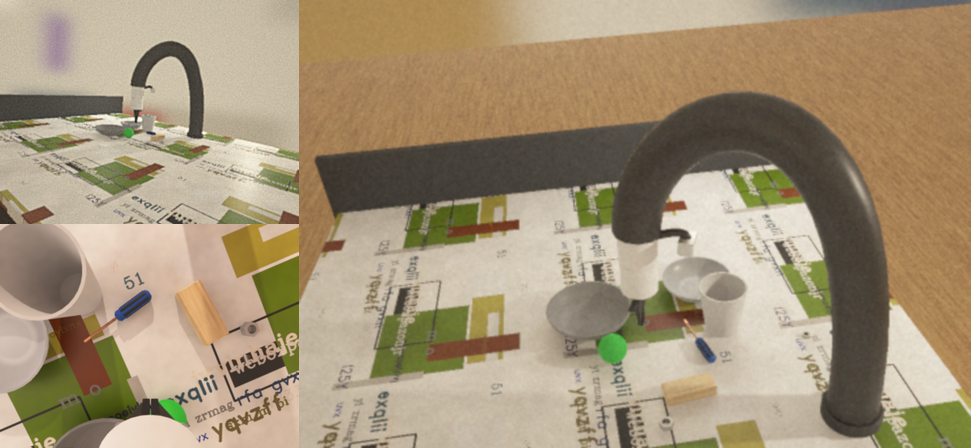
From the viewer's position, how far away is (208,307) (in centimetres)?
19.9

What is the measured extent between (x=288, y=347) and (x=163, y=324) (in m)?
0.185

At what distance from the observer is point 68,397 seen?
220mm

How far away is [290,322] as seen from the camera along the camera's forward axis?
0.223 metres

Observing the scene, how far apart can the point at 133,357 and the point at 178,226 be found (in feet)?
0.627

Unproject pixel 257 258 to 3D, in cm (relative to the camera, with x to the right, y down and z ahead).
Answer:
(15.1, -10.9, 21.7)

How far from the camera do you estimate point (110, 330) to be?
0.216 metres

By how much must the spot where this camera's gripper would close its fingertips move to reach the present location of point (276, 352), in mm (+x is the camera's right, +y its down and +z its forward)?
(184, -41, 72)

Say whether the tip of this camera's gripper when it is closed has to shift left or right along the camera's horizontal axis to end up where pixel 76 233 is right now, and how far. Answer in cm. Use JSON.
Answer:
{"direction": "left", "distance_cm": 9.9}

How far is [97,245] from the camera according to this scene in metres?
0.209

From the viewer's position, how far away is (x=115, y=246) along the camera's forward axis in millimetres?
210

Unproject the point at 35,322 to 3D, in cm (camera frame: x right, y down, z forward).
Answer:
(-15.2, -1.8, 20.6)

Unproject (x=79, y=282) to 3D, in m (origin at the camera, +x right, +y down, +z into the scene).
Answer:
(-0.094, -0.072, 0.207)

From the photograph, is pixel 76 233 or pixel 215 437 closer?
pixel 76 233

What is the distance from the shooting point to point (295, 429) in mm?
233

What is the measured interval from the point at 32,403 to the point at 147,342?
184 millimetres

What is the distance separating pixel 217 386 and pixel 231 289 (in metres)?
0.139

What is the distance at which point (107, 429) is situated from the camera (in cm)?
21.9

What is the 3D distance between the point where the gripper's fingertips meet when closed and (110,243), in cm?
20.6

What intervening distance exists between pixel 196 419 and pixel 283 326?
183mm

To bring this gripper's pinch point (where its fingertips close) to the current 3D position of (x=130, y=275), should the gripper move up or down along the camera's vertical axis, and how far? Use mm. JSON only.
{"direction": "up", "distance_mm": 148}

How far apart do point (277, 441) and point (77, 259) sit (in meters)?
0.368

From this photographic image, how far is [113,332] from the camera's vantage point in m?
0.217
